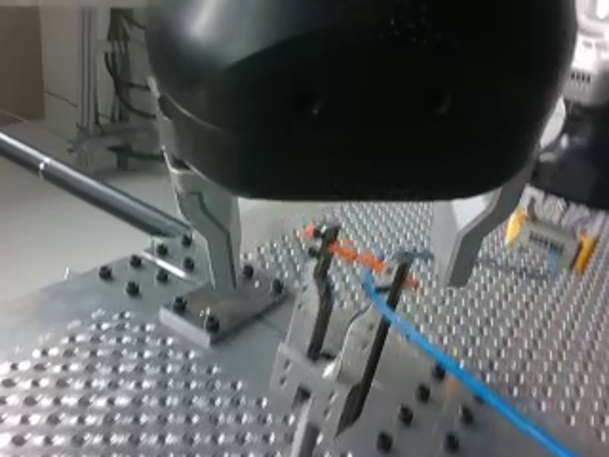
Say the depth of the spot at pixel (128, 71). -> Roughly 225.9 centimetres
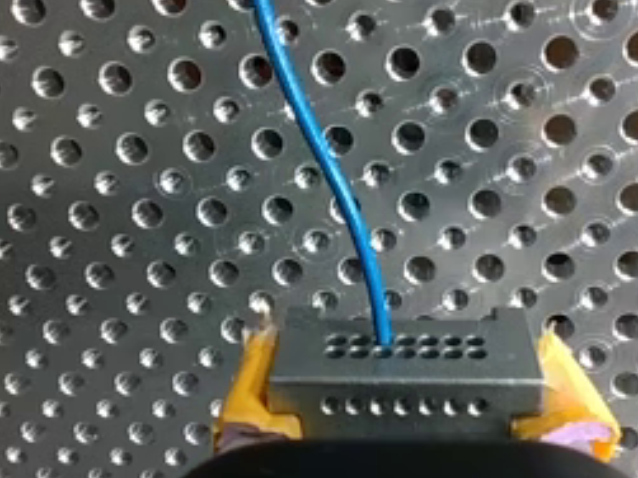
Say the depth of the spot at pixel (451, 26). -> Roughly 19.5 centimetres
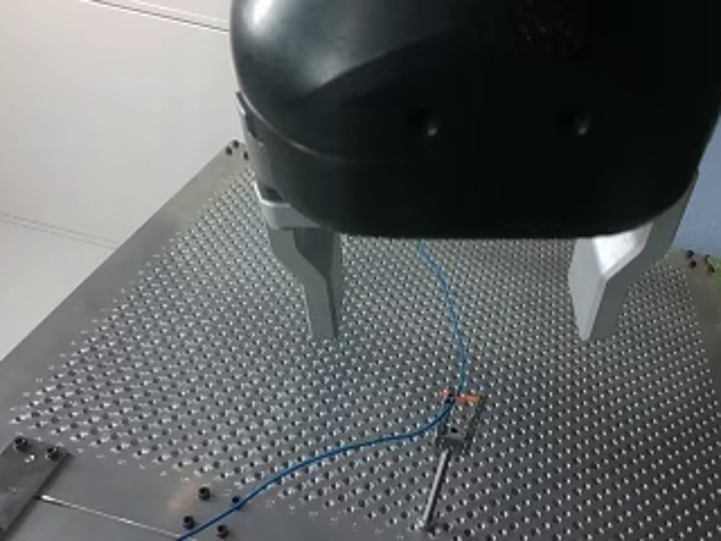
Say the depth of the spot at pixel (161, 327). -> Roughly 78.7 centimetres
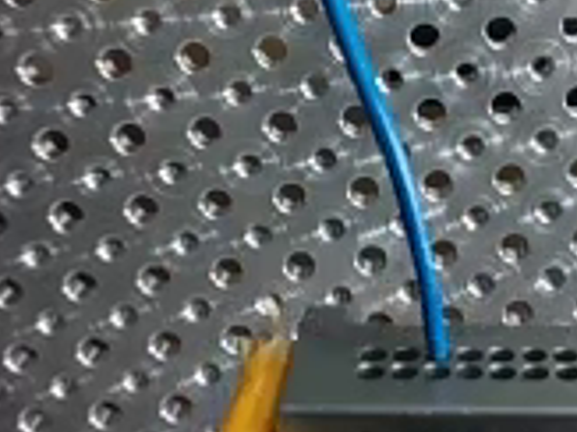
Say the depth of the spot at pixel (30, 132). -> Roughly 29.4 centimetres
